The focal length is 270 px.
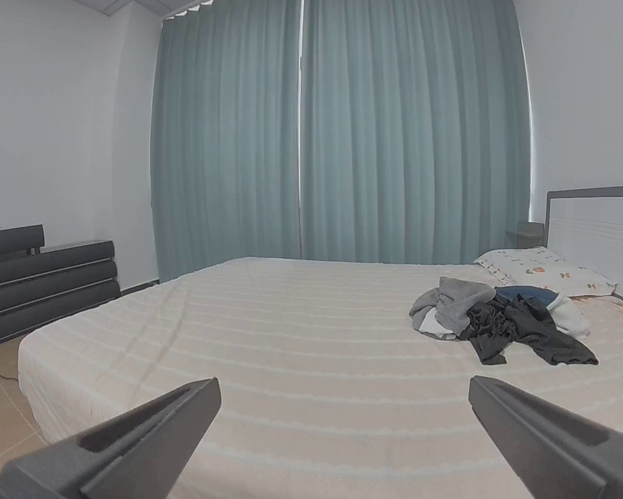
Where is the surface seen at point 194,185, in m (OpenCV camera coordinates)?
(-1.071, -0.580, 2.366)

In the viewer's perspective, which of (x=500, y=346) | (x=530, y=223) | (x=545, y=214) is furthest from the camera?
(x=530, y=223)

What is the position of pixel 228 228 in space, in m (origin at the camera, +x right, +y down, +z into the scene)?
(-0.715, -0.178, 2.310)

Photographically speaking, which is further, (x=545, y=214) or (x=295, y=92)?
(x=295, y=92)

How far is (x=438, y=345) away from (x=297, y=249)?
1.60 meters

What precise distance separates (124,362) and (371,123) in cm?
192.1

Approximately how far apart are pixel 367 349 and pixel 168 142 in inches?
105.17

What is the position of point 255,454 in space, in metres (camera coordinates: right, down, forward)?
(-0.089, 0.298, 0.338)

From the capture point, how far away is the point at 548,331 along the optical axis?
1.666ft

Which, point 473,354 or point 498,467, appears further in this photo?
point 473,354

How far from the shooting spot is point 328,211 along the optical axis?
6.591ft

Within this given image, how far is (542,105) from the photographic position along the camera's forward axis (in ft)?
4.01

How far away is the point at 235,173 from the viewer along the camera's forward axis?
87.10 inches

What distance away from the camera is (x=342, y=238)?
2007 millimetres

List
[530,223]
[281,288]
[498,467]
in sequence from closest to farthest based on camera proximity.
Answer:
[498,467]
[281,288]
[530,223]

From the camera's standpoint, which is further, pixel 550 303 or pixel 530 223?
pixel 530 223

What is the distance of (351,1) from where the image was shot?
5.517ft

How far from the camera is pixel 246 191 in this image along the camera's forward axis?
2202mm

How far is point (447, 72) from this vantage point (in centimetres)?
157.0

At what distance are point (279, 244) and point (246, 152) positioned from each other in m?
0.80

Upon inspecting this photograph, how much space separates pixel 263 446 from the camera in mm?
353

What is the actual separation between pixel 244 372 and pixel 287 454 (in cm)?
24.0

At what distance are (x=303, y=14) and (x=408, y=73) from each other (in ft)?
3.42
